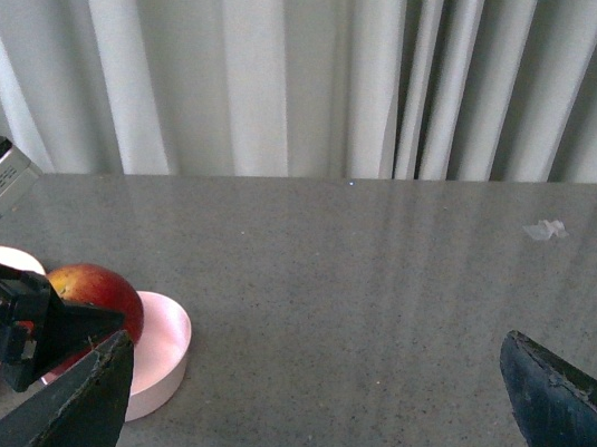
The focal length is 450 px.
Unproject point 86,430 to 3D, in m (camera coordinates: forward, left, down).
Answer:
(0.077, 0.038, 0.038)

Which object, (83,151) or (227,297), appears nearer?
(227,297)

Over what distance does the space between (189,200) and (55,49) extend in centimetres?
28.7

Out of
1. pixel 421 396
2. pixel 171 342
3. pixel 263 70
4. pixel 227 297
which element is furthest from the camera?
pixel 263 70

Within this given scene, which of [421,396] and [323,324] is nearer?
[421,396]

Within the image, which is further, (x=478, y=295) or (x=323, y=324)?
(x=478, y=295)

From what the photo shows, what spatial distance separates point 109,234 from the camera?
0.57 metres

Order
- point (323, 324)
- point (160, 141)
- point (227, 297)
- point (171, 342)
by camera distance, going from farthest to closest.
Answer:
point (160, 141), point (227, 297), point (323, 324), point (171, 342)

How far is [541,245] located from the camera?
0.57 m

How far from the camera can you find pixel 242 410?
34.6 cm

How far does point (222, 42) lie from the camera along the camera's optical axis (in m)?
0.63

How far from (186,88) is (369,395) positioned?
518mm

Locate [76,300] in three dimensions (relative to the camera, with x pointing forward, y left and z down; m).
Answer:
(0.307, 0.158, 0.055)

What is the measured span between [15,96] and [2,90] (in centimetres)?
1.7

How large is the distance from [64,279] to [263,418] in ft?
0.61

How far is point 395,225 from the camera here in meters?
0.60

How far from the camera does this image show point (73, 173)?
741 mm

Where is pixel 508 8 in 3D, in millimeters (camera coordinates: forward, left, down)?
(583, -266, -273)

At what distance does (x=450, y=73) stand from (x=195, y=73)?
36.2cm

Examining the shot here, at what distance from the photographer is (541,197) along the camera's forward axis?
68.4cm

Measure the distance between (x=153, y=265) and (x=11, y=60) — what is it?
38.4 cm

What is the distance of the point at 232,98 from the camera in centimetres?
66.5

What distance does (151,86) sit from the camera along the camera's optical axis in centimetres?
64.9
